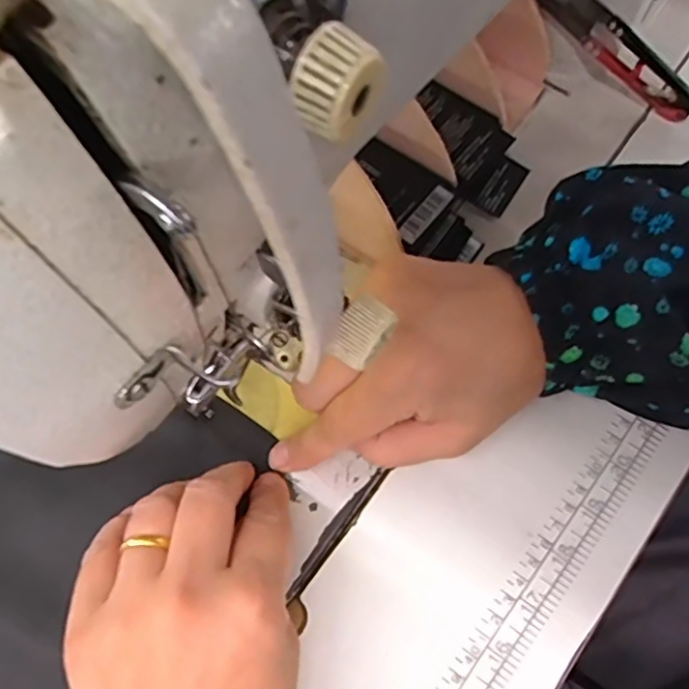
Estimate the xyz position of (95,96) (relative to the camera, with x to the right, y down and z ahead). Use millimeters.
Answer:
(-37, -36, 95)

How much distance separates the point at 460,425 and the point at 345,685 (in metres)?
0.123

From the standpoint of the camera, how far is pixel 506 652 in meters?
0.256

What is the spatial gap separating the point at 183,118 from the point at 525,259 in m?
0.185

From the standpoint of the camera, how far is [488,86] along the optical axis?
31.5 cm

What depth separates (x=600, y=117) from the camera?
0.361m

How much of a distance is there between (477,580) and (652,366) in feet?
0.383

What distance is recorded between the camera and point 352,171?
27.5cm

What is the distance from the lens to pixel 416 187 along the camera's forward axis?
0.308m

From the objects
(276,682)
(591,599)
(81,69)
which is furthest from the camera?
(591,599)

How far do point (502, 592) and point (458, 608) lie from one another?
0.067 feet

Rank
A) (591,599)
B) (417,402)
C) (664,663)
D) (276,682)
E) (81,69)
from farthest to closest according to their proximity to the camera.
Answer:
(664,663), (591,599), (417,402), (276,682), (81,69)

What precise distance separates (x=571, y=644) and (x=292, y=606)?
0.401 feet

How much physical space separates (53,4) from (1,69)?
0.036 ft

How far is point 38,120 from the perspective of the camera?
0.090 metres

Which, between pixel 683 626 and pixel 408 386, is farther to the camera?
pixel 683 626

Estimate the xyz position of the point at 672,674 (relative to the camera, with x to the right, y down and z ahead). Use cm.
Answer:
(21.6, 21.8, 39.1)

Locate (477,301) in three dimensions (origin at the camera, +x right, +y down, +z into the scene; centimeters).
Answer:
(5.3, -1.6, 25.0)

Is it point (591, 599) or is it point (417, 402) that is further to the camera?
point (591, 599)

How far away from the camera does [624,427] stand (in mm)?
290

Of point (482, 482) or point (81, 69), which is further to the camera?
point (482, 482)

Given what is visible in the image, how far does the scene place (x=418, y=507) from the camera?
0.910ft

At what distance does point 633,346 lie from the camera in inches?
9.69
